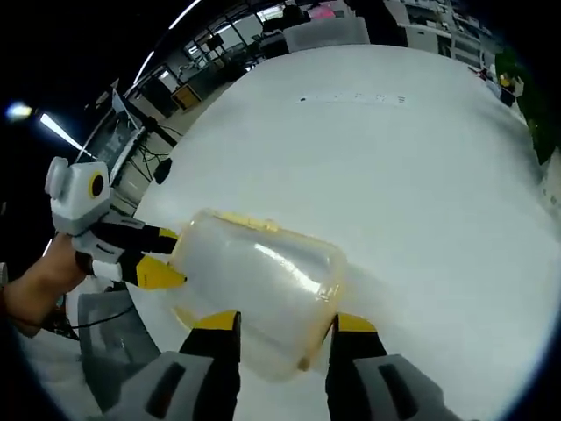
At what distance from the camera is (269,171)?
291 millimetres

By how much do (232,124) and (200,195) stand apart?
0.759ft

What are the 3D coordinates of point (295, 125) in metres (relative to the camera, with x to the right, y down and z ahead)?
(0.026, -0.187, 0.321)

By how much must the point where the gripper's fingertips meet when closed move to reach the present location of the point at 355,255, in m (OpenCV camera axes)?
(0.066, -0.020, 0.055)

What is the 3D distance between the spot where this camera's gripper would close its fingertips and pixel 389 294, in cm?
9.9

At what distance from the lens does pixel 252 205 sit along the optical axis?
274 mm

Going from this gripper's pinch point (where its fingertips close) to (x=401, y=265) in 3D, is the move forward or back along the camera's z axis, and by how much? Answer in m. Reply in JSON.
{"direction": "forward", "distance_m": 0.029}

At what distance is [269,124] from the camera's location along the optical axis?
0.362 meters

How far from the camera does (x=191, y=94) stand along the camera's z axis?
2.902 metres

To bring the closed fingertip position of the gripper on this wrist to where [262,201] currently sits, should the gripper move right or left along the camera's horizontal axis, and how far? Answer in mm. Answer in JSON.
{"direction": "left", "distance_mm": 40}

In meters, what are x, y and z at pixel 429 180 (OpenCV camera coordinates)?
(0.187, -0.054, 0.174)

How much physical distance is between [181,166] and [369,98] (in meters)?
0.522

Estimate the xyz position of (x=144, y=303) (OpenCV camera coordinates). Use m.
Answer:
(-0.308, 0.182, 0.297)

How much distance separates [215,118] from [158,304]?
584 mm

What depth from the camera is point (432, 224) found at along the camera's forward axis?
15.6cm

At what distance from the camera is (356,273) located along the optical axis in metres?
0.175

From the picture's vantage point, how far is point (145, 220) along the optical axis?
44.2cm

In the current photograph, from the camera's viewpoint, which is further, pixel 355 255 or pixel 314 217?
pixel 314 217

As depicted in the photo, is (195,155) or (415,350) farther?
(195,155)

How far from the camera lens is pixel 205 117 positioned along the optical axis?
0.607 m

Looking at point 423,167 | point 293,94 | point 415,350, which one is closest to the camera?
point 415,350

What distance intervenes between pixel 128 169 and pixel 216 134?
260.8 centimetres

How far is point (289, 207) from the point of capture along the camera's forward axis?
0.245 metres

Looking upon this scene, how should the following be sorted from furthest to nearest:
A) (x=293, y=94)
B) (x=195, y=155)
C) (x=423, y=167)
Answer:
(x=195, y=155), (x=293, y=94), (x=423, y=167)

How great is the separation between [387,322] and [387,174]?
175 mm

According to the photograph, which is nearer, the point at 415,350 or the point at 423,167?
the point at 415,350

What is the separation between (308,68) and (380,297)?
673 millimetres
